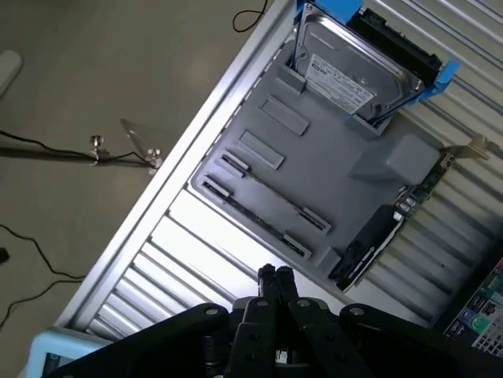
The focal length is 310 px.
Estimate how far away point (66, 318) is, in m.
0.38
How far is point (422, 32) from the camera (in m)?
0.35
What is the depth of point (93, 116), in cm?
124.4
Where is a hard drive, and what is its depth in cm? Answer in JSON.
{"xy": [367, 80], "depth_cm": 23.5}
